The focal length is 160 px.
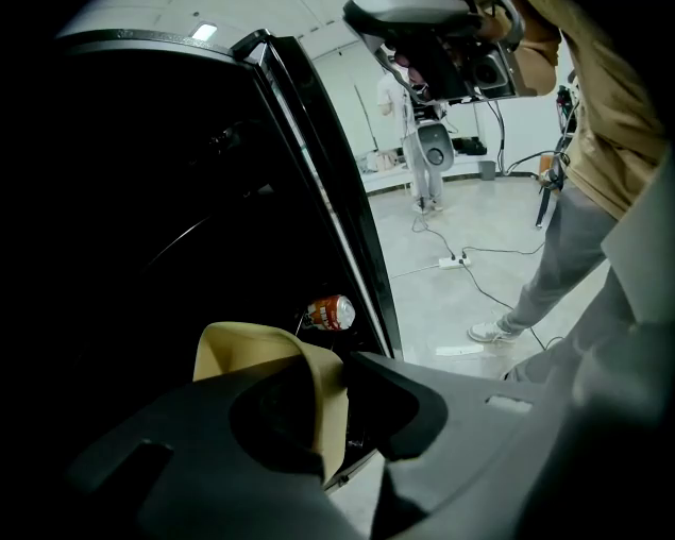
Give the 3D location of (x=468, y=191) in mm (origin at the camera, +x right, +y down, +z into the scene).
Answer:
(1835, -1099, 1764)

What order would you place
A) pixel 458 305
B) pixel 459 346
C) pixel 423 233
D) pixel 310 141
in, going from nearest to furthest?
pixel 310 141 < pixel 459 346 < pixel 458 305 < pixel 423 233

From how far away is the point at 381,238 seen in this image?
1718 mm

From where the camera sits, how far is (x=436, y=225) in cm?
148.7

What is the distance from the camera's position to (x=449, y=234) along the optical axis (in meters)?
1.314

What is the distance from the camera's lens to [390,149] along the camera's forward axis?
2.569m

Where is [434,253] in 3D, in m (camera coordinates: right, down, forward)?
(0.803, -0.137, 1.219)

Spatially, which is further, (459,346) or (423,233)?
(423,233)

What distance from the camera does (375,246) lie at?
0.276 m

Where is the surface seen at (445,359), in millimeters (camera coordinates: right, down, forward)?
(516, 428, 623)

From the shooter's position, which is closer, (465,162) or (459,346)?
(459,346)

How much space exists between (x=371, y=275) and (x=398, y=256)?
119.0cm

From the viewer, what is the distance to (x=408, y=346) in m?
0.768

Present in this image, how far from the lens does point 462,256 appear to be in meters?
1.011

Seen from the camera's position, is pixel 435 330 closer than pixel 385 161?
Yes

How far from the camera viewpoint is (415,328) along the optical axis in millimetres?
827

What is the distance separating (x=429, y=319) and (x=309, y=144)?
0.971m

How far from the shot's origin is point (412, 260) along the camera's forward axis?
4.161 feet

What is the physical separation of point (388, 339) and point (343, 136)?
0.496m

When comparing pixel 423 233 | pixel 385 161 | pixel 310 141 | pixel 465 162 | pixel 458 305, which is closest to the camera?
pixel 310 141

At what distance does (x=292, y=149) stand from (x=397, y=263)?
1.286 m

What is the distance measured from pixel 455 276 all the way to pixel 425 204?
1.252 meters
